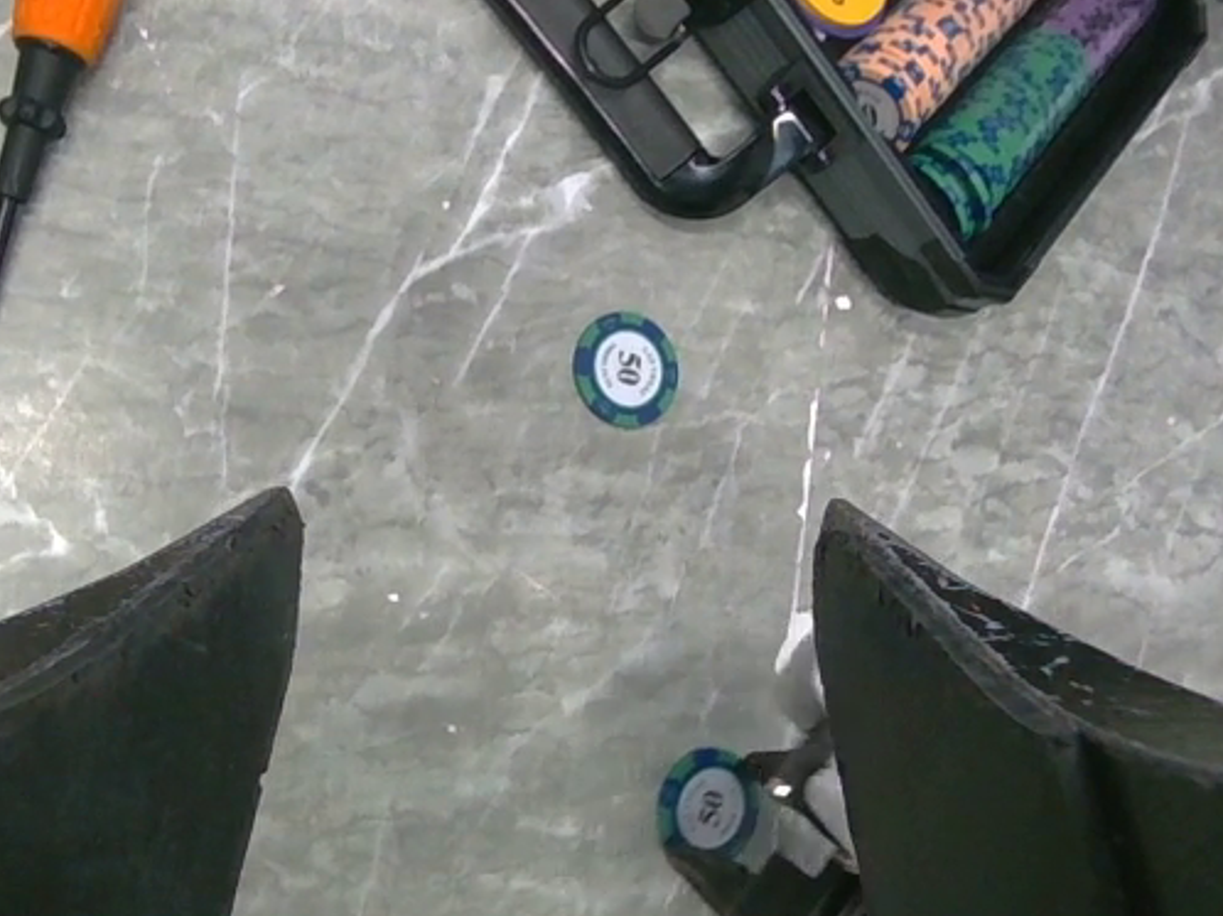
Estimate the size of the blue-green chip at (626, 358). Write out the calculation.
Physical size ≈ 3.9 cm
Endpoints: (626, 313), (626, 426)
Apparent size = 426 − 313 = 113 px
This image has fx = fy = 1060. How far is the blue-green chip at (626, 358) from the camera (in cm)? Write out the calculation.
Distance from the camera = focal length × physical size / apparent size = 1060 × 3.9 / 113 = 36.6 cm
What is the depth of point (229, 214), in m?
0.313
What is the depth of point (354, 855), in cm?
30.6
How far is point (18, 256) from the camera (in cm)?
28.5
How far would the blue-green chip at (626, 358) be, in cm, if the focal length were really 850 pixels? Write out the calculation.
Distance from the camera = focal length × physical size / apparent size = 850 × 3.9 / 113 = 29.3 cm
